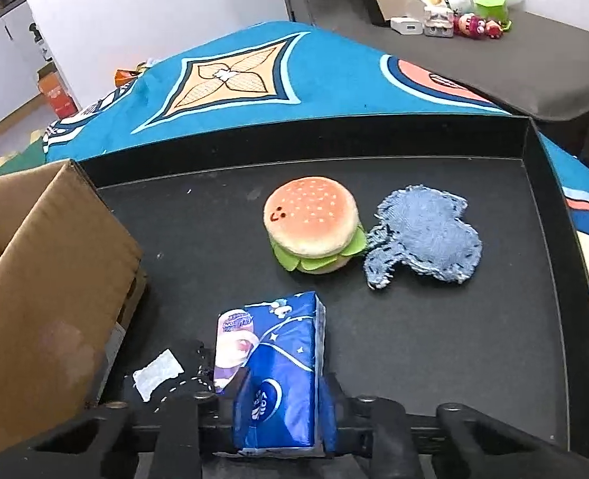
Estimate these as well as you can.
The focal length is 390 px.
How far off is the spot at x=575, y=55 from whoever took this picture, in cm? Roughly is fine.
42cm

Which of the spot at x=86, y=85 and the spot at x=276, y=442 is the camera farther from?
the spot at x=86, y=85

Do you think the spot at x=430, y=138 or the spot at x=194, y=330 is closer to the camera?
the spot at x=194, y=330

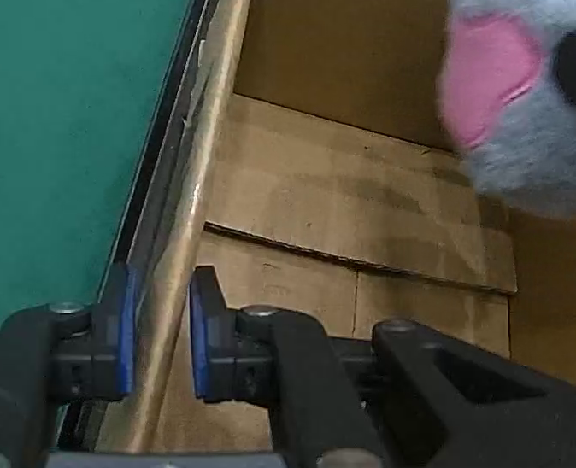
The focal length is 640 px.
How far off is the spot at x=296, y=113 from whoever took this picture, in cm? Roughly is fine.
27cm

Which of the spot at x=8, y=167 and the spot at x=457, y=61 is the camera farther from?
the spot at x=8, y=167

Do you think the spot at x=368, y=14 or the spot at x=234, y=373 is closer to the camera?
the spot at x=234, y=373

